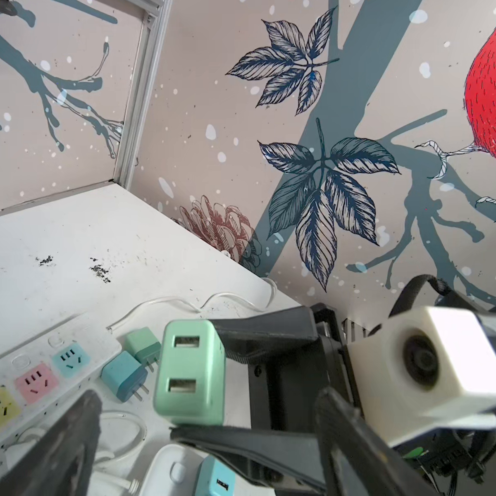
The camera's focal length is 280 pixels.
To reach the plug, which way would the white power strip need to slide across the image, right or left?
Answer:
right
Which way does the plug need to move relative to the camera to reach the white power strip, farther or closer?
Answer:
farther
